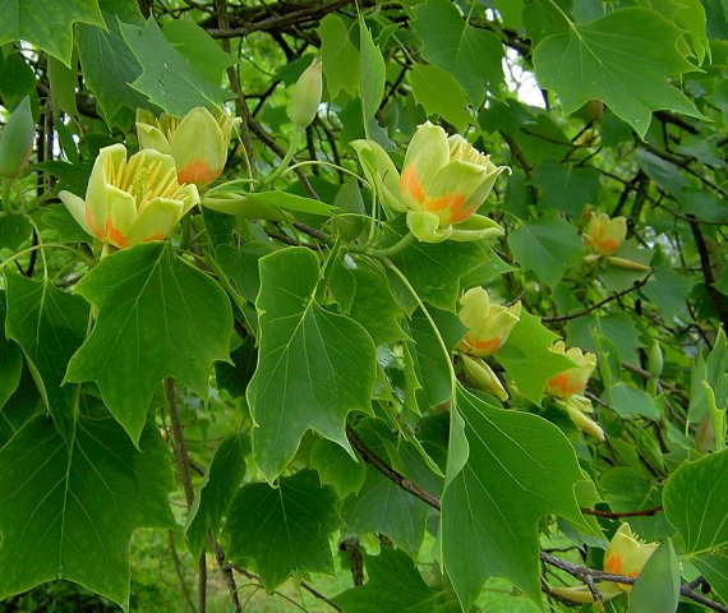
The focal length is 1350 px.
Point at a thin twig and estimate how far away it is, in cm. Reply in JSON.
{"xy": [390, 470], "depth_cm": 75.1}
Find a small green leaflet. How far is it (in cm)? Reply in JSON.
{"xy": [303, 363], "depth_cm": 61.6}
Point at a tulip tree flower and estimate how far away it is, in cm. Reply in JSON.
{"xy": [436, 184], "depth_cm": 60.6}
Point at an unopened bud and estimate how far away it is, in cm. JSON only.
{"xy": [307, 96], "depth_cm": 66.2}
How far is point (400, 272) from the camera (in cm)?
64.5
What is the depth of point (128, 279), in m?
0.61
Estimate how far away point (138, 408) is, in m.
0.62
